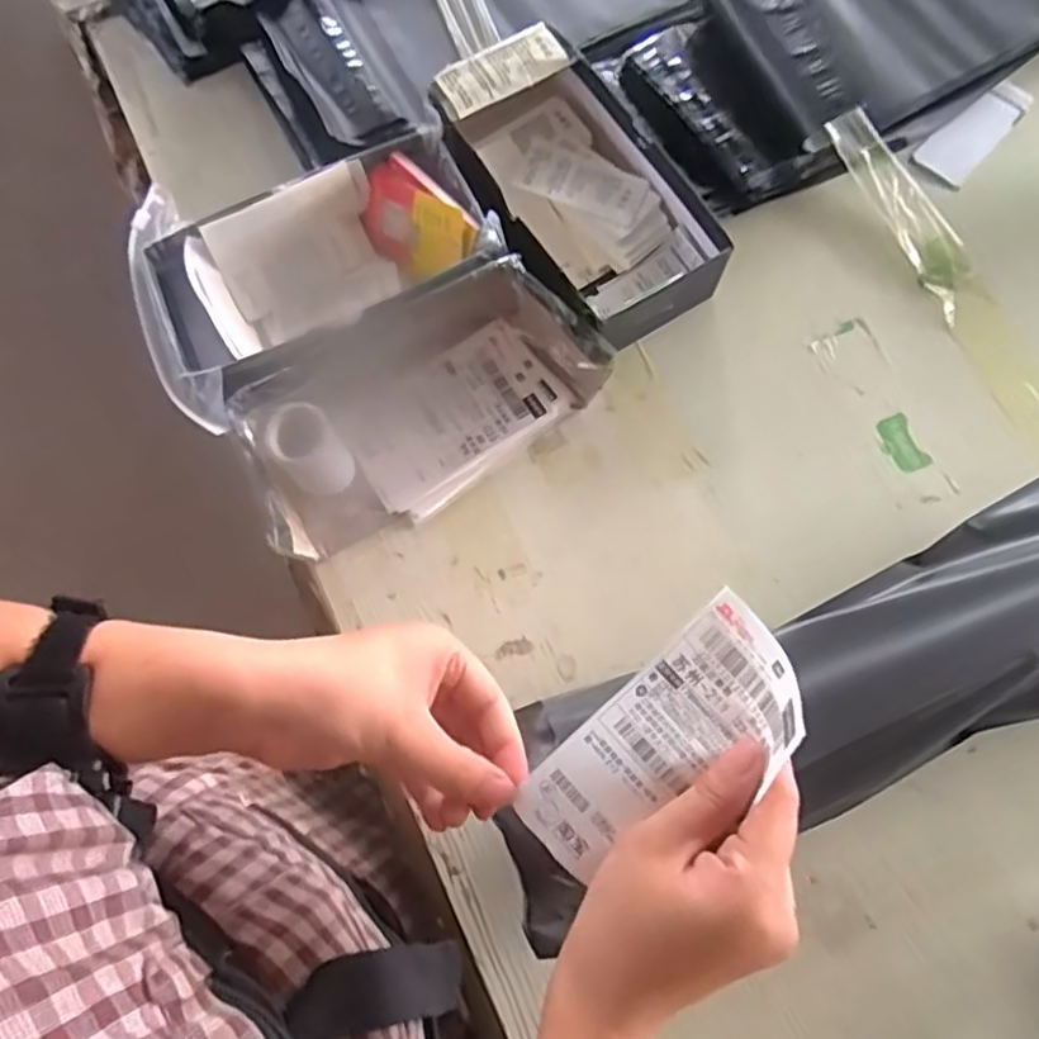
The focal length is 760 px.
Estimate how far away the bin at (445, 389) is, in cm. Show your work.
Edge pixels: (262, 517), (609, 343)
True span ≈ 25.4 cm
Span in pixels = sqrt((609 - 262)^2 + (517 - 343)^2) = 388 px
Depth = focal length * true span / span in pixels = 760 * 25.4 / 388 = 49.8 cm
